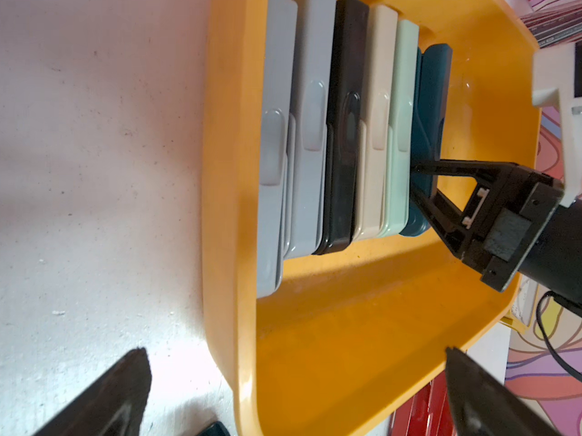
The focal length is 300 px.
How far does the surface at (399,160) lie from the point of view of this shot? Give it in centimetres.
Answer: Approx. 21.0 centimetres.
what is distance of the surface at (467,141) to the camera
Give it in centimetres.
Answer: Approx. 35.0 centimetres.
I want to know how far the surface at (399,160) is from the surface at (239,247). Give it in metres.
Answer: Approx. 0.151 metres.
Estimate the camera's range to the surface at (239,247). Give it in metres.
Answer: Approx. 0.102 metres.
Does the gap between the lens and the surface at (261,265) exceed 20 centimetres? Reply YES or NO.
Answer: NO.
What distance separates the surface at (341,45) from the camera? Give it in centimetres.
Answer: Approx. 16.7 centimetres.
